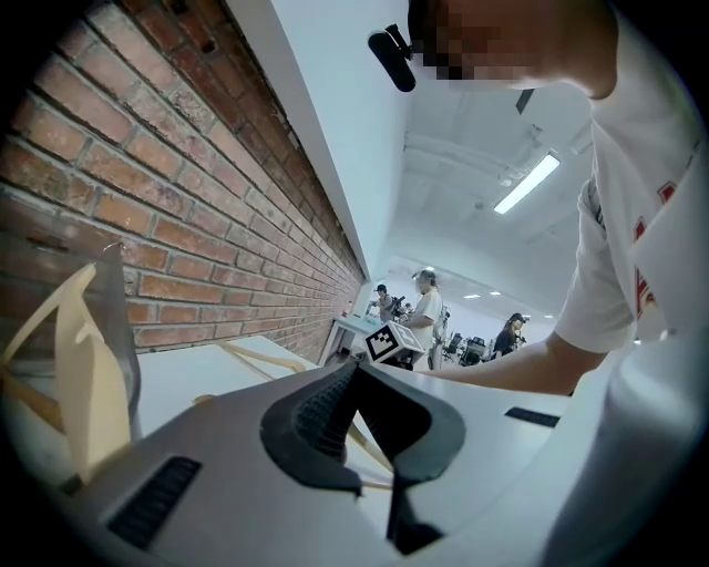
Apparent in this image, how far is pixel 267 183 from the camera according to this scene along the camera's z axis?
428 mm

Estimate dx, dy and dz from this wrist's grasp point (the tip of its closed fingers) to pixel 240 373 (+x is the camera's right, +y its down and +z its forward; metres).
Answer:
(-0.297, 0.181, 0.242)

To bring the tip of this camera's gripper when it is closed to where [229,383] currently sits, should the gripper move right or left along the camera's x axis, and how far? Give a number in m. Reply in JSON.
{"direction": "left", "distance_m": 0.292}

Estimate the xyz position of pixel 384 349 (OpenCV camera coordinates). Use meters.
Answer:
(0.052, 0.111, 0.265)

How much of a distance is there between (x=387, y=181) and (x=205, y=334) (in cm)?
159.9

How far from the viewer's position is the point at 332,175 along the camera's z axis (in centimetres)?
54.7

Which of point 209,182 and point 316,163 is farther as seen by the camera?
point 316,163

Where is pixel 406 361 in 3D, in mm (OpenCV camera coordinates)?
(92, 138, 270)

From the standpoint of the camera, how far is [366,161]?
0.722 m

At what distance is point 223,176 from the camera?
29.4 cm

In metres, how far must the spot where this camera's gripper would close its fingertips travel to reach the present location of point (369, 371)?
0.016

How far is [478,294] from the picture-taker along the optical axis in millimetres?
3748

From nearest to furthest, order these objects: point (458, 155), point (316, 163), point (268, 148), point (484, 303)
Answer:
point (268, 148)
point (316, 163)
point (458, 155)
point (484, 303)

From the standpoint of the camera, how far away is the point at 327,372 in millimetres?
93

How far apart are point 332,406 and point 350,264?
5.416 feet

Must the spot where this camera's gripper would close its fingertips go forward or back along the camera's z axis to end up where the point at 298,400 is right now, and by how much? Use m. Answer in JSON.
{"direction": "back", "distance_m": 0.047}

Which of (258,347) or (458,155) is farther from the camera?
(458,155)

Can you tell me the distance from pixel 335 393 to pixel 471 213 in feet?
11.021

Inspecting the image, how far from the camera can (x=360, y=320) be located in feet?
7.822

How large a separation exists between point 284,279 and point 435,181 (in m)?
2.582

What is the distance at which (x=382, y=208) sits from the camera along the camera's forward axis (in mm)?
1571

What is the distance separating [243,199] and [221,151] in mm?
140

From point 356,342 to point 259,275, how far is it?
2689 mm

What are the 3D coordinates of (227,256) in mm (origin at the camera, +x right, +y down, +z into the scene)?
(-347, -74, 395)

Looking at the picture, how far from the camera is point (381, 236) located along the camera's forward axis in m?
2.159

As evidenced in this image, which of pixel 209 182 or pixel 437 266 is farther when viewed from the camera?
pixel 437 266

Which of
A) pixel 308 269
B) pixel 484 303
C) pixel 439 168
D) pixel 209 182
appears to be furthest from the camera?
pixel 484 303
